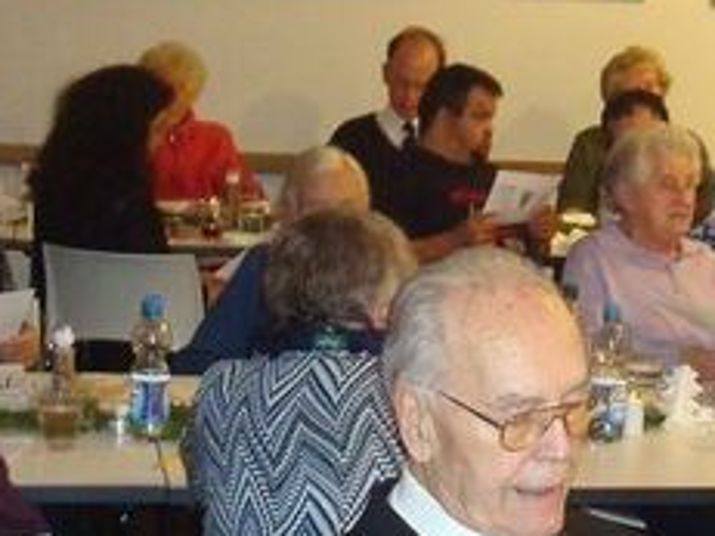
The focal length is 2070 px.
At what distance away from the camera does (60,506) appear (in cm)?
425

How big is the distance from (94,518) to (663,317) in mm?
1713

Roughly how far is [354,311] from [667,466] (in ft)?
3.04

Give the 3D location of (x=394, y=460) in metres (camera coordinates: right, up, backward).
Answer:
(0.06, -0.30, -3.21)

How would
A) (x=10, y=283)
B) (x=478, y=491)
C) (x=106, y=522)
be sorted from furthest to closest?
1. (x=10, y=283)
2. (x=106, y=522)
3. (x=478, y=491)

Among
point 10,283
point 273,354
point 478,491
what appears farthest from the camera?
point 10,283

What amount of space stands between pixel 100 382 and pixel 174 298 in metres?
0.99

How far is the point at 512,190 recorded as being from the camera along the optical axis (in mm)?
6564

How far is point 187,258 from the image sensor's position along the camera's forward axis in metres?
5.63

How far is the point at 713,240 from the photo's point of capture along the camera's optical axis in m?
6.50

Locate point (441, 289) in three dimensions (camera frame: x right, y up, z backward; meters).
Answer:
(0.10, -0.02, -2.38)

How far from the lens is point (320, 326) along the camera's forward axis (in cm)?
352

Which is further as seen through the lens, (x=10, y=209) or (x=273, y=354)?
(x=10, y=209)

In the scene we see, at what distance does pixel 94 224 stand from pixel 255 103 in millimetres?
3199

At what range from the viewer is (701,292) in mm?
5377

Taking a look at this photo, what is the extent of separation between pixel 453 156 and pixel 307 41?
7.34 ft

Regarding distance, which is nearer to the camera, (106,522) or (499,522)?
(499,522)

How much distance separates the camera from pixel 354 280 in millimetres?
3540

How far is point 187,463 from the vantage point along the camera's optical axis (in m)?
3.81

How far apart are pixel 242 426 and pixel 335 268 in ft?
1.21

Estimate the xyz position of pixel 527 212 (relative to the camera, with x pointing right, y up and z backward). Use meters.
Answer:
(0.54, 0.18, -6.56)

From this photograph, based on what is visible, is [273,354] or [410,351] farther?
[273,354]

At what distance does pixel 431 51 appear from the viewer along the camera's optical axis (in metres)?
7.80
